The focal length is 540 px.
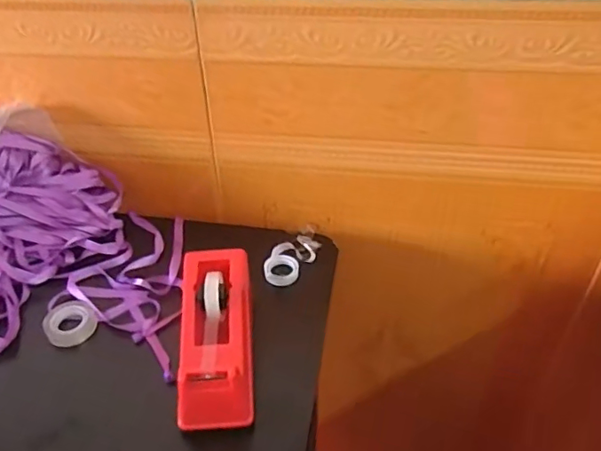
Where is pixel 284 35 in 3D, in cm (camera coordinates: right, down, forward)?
(-1.6, -18.4, 51.9)

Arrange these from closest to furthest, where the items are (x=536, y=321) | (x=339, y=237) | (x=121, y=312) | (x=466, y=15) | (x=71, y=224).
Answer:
1. (x=466, y=15)
2. (x=121, y=312)
3. (x=71, y=224)
4. (x=339, y=237)
5. (x=536, y=321)

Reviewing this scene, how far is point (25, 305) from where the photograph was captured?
551mm

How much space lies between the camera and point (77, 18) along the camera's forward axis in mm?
539

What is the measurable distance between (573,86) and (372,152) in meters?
0.203

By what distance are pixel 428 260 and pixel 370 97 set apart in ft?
0.800

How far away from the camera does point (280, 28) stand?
1.693ft

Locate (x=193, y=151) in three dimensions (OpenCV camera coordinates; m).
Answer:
(-0.127, -0.088, 0.629)

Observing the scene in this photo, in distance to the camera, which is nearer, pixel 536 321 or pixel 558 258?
pixel 558 258

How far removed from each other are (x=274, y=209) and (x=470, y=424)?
0.498m

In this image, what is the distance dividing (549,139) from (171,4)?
0.398 meters

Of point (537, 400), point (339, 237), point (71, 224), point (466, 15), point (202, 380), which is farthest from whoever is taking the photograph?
point (537, 400)

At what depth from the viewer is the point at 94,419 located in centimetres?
46.4

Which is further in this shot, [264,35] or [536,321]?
[536,321]

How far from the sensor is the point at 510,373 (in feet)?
2.712

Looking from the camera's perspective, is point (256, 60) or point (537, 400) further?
point (537, 400)

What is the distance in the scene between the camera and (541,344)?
0.776m

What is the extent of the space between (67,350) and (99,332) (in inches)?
1.31

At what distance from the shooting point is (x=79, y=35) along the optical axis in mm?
551

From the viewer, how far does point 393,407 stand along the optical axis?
33.97 inches

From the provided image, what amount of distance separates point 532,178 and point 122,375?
0.462m

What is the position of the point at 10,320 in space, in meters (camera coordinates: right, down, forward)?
(-0.290, 0.095, 0.526)

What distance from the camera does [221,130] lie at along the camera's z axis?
0.602m
